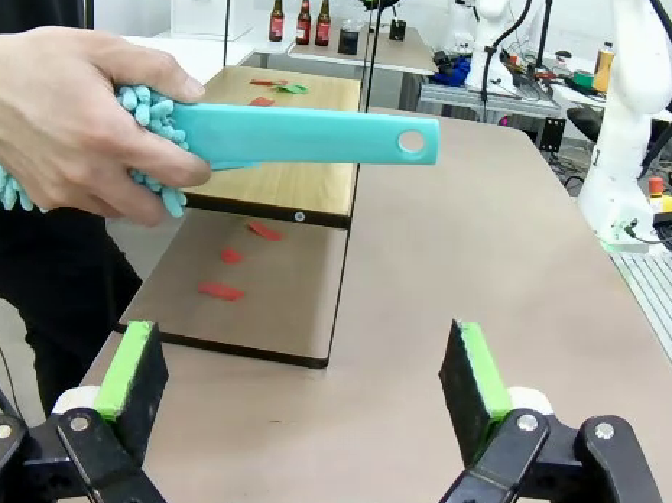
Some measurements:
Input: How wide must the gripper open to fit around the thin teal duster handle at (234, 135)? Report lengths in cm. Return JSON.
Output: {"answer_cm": 2.6}
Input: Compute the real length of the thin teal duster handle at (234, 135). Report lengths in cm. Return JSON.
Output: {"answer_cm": 12.8}
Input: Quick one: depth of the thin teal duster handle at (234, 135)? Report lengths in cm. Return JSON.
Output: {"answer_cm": 25.7}
